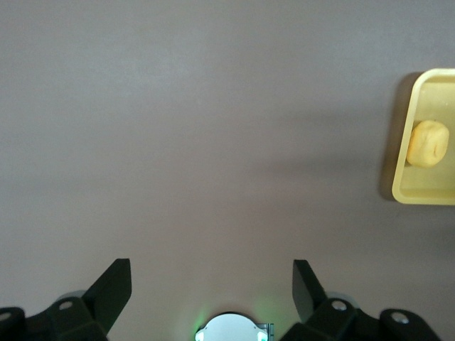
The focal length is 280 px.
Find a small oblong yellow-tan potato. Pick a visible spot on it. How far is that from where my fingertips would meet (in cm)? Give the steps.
Where the fingertips would meet: pixel (212, 277), depth ≈ 16.4 cm
Small oblong yellow-tan potato: pixel (429, 142), depth ≈ 51.2 cm
Forward = object depth - fingertip depth = 51.2 - 16.4 = 34.8 cm
Right of the fingertips ≈ 38.4 cm
Down from the fingertips ≈ -12.1 cm
Distance = √(forward² + right² + down²) = √(34.8² + 38.4² + (-12.1)²) = 53.2 cm
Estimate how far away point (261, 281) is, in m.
0.670
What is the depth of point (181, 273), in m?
0.675
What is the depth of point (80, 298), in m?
0.114
